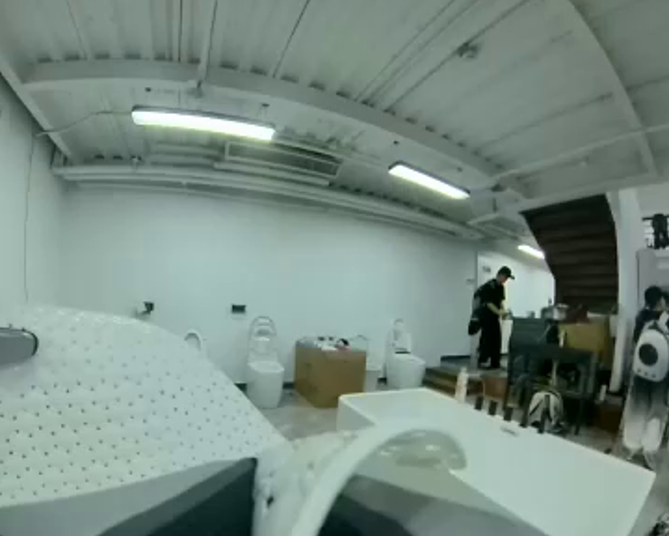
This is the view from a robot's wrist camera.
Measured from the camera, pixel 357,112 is 2.4m away.
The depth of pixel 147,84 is 1.6m.
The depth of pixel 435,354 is 4.9m.
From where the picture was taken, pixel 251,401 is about 2.8m away.
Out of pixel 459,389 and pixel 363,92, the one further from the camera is pixel 363,92.
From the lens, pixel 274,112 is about 2.5m away.
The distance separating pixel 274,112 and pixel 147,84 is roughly 1.1m.
